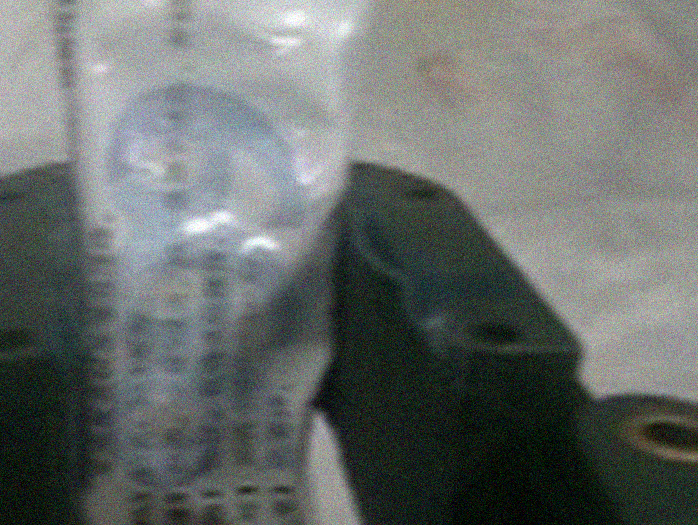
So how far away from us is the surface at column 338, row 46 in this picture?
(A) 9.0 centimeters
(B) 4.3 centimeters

A

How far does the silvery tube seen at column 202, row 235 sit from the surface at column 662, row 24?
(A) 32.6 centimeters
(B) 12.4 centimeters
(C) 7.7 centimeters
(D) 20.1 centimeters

D

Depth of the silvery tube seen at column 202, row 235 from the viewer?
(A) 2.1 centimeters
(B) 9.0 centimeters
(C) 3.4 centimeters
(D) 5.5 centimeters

B

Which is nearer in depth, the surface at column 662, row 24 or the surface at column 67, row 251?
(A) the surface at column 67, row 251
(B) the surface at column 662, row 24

A

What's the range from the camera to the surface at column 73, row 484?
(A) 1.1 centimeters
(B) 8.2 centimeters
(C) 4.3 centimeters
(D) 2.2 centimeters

B

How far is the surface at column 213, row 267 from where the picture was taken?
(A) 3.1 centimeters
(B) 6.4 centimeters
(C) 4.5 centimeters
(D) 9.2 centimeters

D

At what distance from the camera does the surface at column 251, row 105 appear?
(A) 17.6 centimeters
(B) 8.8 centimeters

B

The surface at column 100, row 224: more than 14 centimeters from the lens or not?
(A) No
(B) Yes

A

